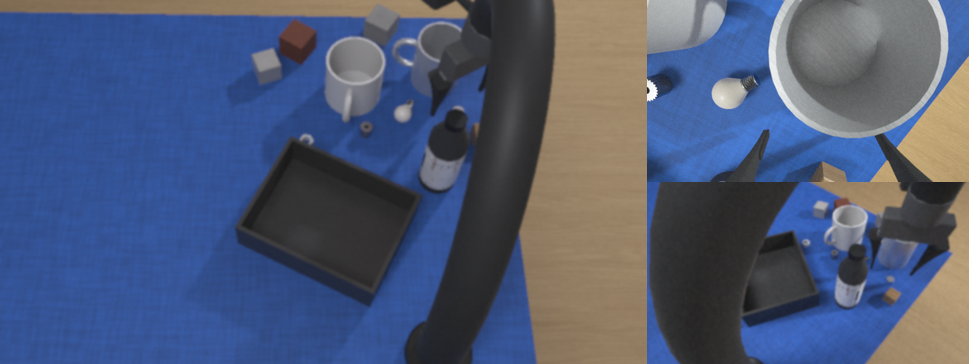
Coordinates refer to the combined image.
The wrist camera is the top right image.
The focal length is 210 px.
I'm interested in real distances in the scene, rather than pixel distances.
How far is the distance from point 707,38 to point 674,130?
0.097 metres

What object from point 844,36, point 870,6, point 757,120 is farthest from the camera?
point 757,120

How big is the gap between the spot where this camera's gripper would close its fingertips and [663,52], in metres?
0.154

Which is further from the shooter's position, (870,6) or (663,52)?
(663,52)

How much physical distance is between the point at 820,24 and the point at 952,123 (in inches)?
53.49

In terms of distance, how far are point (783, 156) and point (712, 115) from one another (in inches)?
3.09

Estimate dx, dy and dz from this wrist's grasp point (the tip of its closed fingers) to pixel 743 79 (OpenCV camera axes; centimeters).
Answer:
(-6.5, -4.4, 0.1)

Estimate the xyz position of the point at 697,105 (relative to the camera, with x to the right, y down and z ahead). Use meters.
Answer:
(-0.103, 0.014, 0.198)

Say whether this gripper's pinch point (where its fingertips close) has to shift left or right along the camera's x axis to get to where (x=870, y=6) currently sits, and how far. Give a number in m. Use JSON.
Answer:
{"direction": "right", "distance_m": 0.032}

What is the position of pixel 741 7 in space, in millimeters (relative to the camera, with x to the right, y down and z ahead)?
(-54, -68, 175)

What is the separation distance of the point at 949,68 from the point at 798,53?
134 millimetres

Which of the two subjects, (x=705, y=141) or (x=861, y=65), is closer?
(x=861, y=65)

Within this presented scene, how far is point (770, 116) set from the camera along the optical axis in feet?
0.658

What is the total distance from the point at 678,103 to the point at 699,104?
1.9 cm

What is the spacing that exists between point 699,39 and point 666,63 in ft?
0.165

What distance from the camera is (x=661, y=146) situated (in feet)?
0.688

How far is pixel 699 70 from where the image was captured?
0.619 ft

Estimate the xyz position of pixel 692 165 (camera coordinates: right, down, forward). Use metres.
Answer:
(-0.117, 0.076, 0.215)

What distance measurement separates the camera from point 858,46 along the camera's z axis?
17.8 cm

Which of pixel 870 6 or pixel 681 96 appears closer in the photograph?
pixel 870 6

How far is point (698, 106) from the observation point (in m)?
0.198

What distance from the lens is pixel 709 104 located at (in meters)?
0.197

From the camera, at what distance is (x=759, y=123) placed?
0.202 meters

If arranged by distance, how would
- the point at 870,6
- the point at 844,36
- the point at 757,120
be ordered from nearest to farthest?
the point at 870,6, the point at 844,36, the point at 757,120

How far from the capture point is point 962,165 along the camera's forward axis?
1.304 m

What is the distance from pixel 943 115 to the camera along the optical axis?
1215 mm
